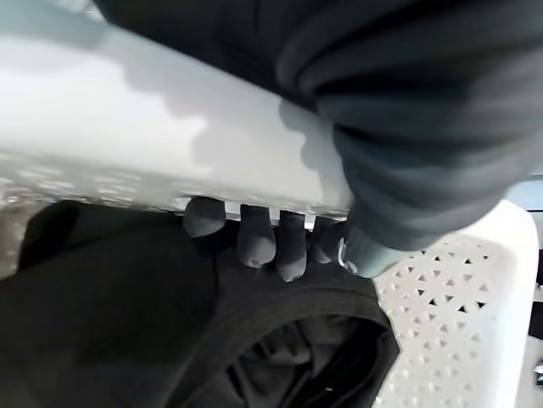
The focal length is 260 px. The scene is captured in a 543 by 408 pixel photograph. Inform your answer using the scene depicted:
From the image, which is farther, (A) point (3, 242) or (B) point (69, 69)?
(A) point (3, 242)

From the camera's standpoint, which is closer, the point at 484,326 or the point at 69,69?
the point at 69,69

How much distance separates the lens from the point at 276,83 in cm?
6.4

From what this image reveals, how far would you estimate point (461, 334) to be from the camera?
0.589ft

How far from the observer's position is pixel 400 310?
20.8cm

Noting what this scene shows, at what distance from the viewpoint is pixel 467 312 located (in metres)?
0.178

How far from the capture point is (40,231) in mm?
144

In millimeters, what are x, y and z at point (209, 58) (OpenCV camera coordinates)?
(-16, -39, 64)

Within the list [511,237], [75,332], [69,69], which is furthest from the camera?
[511,237]

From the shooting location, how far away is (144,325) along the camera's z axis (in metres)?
0.134

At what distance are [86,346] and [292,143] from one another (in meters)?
0.133

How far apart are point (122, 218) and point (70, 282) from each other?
0.138 ft

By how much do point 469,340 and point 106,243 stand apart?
236 millimetres

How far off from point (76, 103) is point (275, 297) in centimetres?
13.5

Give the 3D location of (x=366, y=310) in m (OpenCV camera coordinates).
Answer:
(0.059, 0.061, 0.178)

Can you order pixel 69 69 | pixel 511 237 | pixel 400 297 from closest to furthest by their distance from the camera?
pixel 69 69 < pixel 511 237 < pixel 400 297

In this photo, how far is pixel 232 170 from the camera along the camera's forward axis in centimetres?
6.3

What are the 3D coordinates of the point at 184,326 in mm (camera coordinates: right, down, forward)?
(-48, 55, 137)

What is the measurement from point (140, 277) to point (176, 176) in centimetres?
10.6

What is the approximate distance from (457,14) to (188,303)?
5.80 inches

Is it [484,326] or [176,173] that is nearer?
[176,173]

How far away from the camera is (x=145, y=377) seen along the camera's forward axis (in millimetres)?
125

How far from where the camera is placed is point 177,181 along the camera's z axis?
6.7 centimetres
